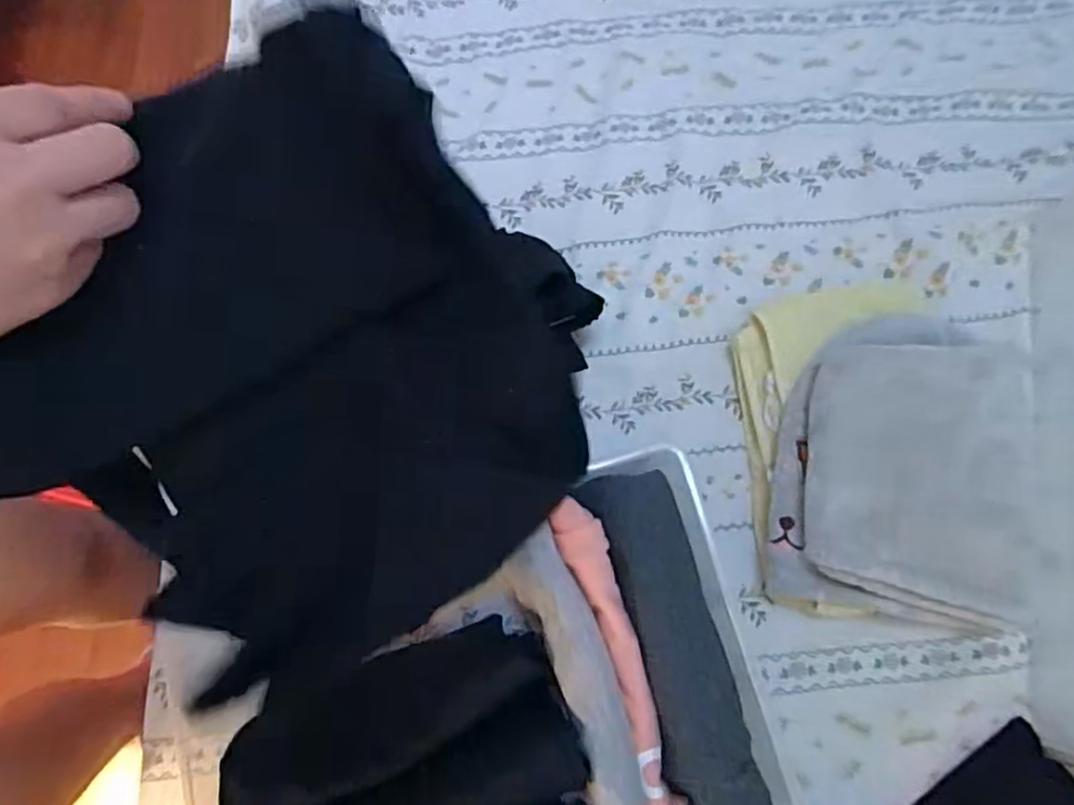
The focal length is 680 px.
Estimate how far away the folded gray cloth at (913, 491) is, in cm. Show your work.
Edges: (897, 316), (897, 618)
Physical span: about 21.7 cm
Span in pixels = 618 - 316 = 302 px
Depth = focal length * physical span / span in pixels = 680 * 21.7 / 302 = 48.9 cm
